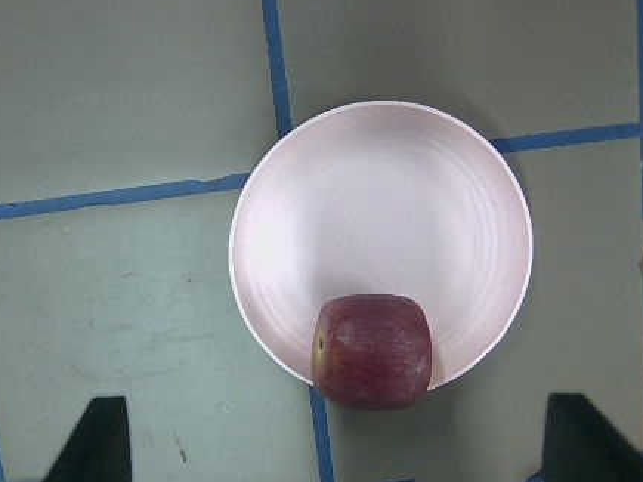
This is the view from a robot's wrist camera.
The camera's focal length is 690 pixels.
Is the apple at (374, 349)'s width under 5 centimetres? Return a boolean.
False
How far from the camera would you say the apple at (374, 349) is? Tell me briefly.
The distance from the camera to the apple at (374, 349) is 40.4 centimetres.
